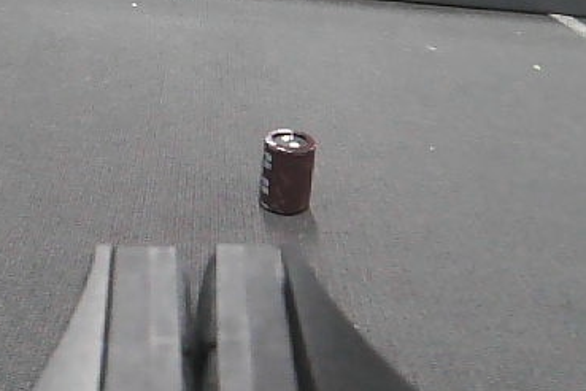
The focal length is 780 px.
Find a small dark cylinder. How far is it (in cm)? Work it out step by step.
Location: (289, 172)
Endpoints: (282, 213), (291, 131)
Apparent span = √((291 - 282)² + (213 - 131)²) = 82 px
True span ≈ 4.8 cm
Depth = focal length · true span / apparent span = 780 · 4.8 / 82 = 45.7 cm
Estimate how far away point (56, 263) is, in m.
0.394
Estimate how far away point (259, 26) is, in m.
0.796
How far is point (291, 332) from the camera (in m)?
0.094
